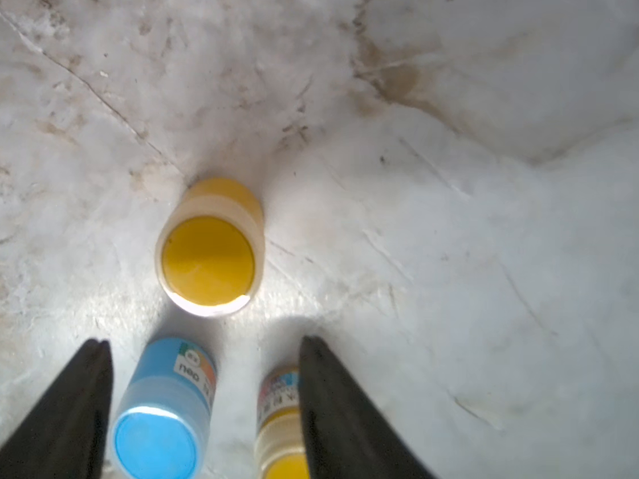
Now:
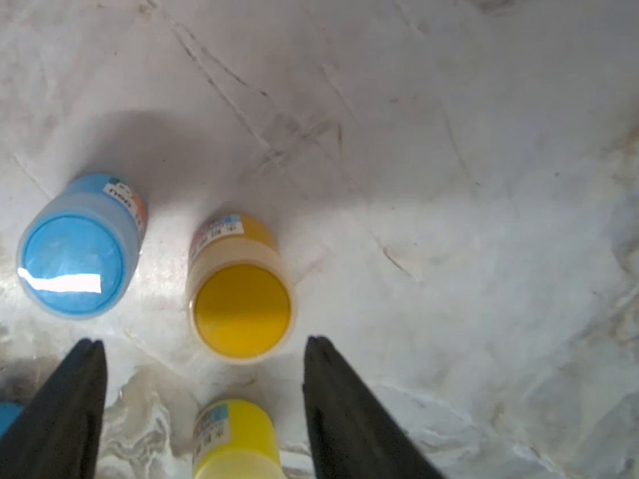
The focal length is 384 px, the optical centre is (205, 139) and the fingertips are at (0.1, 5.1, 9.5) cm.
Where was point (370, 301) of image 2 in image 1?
[445, 446]
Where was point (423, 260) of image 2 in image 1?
[502, 408]
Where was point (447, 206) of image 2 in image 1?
[522, 356]
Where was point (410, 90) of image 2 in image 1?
[461, 248]
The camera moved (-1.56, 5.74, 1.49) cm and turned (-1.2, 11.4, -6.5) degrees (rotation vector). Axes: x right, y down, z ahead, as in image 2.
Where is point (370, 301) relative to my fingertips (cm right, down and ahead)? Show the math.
In image 1: (445, 446)
Lens distortion: small
Without the rotation = (445, 446) rotated by (1.2, -11.4, 6.5) degrees = (316, 426)
Parallax in y = 426 − 301 = 125 px
Pixels from centre = 426 − 139 = 287 px
Depth = (focal length × move down − pixels from centre × move ahead) / parallax = (384 × 5.74 − 287 × 1.49) / 125 = (2204.16 − 427.63) / 125 = 1776.53 / 125 = 14.2 cm
Right of the camera ≈ 6.1 cm
Down from the camera ≈ 5.6 cm
Offset = (right, down, depth) − fingertips = (6.1, 5.6, 14.2) − (0.1, 5.1, 9.5) = (6.0, 0.5, 4.7) cm
Between the fingers? no
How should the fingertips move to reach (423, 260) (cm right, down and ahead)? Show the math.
In image 1: (502, 408)
Lens distortion: small
Without the rotation = (502, 408) rotated by (1.2, -11.4, 6.5) degrees = (366, 391)
Parallax in y = 391 − 260 = 131 px
Pixels from centre = 391 − 139 = 252 px
Depth = (focal length × move down − pixels from centre × move ahead) / parallax = (384 × 5.74 − 252 × 1.49) / 131 = (2204.16 − 375.48) / 131 = 1828.68 / 131 = 14.0 cm
Right of the camera ≈ 8.0 cm
Down from the camera ≈ 4.1 cm
Offset = (right, down, depth) − fingertips = (8.0, 4.1, 14.0) − (0.1, 5.1, 9.5) = (7.9, -1.0, 4.5) cm
Between the fingers? no
